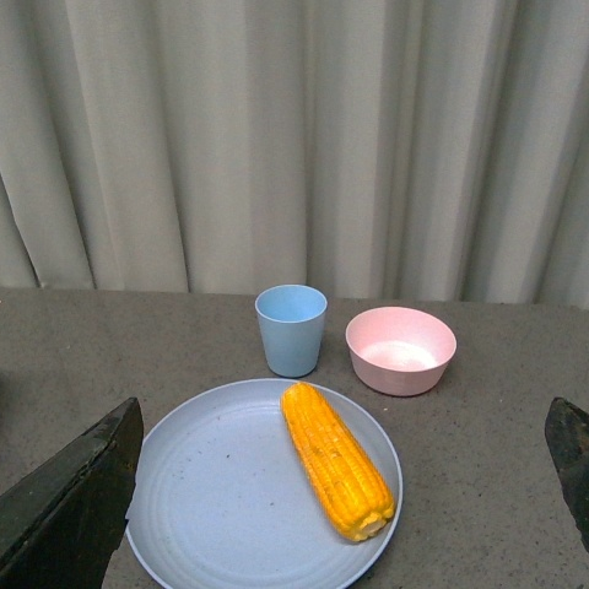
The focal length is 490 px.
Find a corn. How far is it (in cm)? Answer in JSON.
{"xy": [356, 497], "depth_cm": 35.7}
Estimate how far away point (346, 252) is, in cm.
67.4
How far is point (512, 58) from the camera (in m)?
0.57
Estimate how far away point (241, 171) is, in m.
0.61
